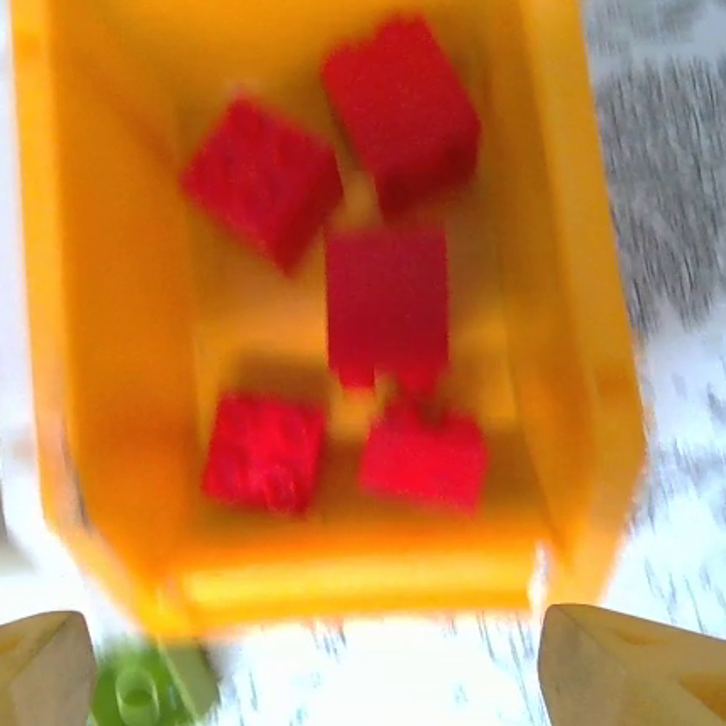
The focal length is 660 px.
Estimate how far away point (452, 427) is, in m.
0.172
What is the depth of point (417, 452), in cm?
17.1
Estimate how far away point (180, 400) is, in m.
0.198
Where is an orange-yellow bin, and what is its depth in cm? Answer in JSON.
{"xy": [337, 572], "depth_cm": 16.3}
